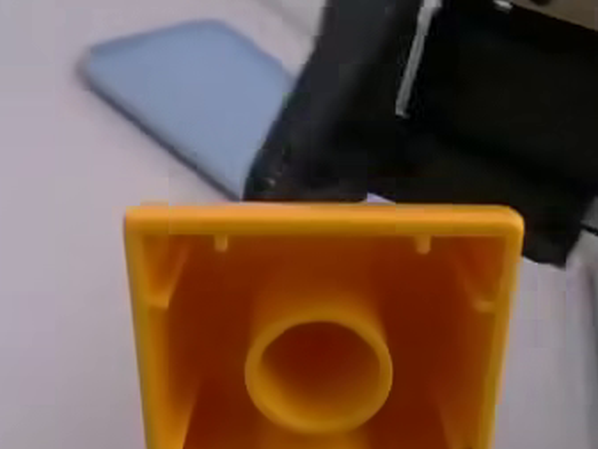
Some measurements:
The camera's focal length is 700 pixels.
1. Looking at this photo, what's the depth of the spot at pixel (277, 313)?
about 6.7 centimetres
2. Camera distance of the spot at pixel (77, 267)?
about 39.7 centimetres
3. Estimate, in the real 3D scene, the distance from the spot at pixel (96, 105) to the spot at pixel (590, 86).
about 44.0 centimetres
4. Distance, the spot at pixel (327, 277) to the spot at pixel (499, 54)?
about 11.0 centimetres
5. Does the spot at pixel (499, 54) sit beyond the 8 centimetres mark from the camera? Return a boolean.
true
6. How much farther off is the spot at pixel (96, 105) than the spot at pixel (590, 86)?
about 37.8 centimetres
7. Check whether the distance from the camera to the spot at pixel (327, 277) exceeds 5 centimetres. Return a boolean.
true
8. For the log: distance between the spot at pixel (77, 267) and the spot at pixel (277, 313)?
about 35.4 centimetres
